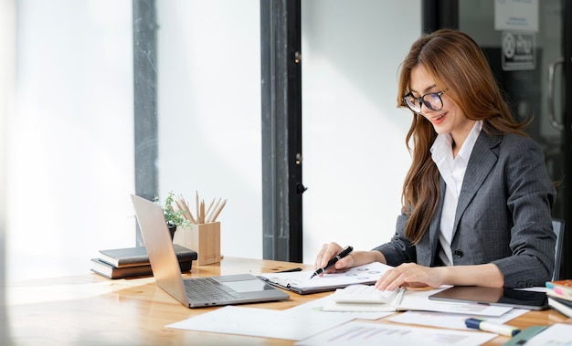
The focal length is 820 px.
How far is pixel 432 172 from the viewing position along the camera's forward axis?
2.58 metres

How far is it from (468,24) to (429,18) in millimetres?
223

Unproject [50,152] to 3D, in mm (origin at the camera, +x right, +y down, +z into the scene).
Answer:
(-814, -70, 2836)

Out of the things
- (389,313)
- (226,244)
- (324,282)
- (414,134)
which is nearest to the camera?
(389,313)

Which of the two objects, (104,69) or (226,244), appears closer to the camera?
(104,69)

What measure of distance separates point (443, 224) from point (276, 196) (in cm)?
136

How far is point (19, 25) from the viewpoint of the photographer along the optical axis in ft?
8.87

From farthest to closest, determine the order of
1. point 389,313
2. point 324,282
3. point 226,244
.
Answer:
point 226,244, point 324,282, point 389,313

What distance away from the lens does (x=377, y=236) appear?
4.35m

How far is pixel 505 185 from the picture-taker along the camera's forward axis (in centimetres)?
236

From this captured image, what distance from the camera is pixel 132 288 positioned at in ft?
7.47

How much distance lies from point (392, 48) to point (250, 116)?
1.05 metres

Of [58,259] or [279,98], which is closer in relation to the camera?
[58,259]

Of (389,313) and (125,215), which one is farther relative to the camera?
(125,215)

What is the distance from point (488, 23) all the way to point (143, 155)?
7.15ft

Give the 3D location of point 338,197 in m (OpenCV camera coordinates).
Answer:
(0.27, 0.13, 4.23)

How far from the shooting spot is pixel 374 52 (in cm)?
429

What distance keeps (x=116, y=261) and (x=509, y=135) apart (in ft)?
4.00

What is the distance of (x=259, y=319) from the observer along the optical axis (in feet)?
5.92

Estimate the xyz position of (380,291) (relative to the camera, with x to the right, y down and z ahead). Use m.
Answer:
(0.23, 0.29, 1.99)

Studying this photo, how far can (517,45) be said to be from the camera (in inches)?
173

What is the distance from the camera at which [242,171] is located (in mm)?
3641

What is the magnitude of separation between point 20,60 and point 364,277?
1.36 meters
